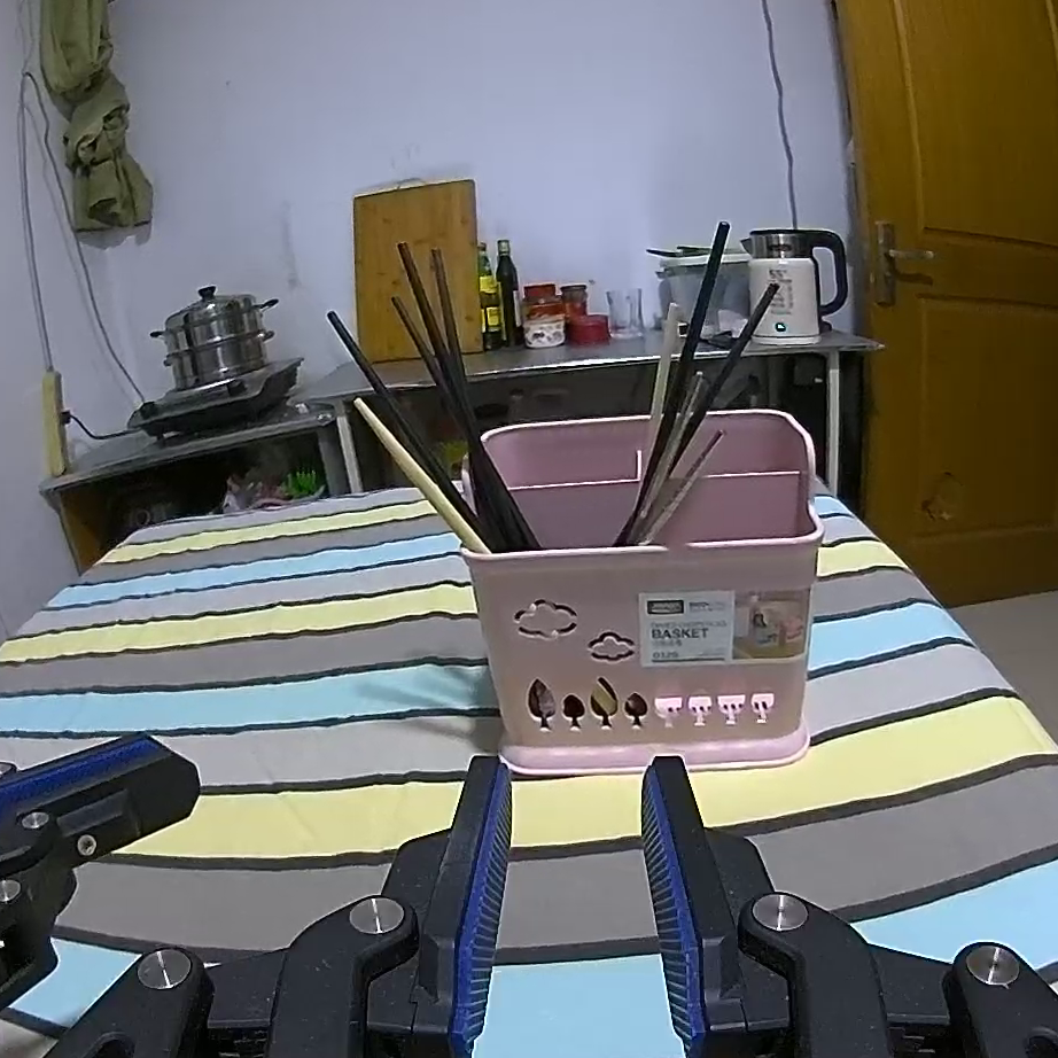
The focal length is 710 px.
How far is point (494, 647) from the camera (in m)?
0.302
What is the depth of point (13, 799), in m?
0.122
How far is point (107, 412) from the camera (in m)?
1.520
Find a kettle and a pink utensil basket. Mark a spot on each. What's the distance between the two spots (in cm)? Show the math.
Kettle: pixel (782, 254), depth ≈ 124.1 cm
Pink utensil basket: pixel (622, 658), depth ≈ 29.5 cm
Offset across the image ≈ 82.0 cm
Depth offset = 124.1 - 29.5 = 94.6 cm
Straight-line distance = √(offset across the image² + depth offset²) = √(82.0² + 94.6²) = 125.2 cm
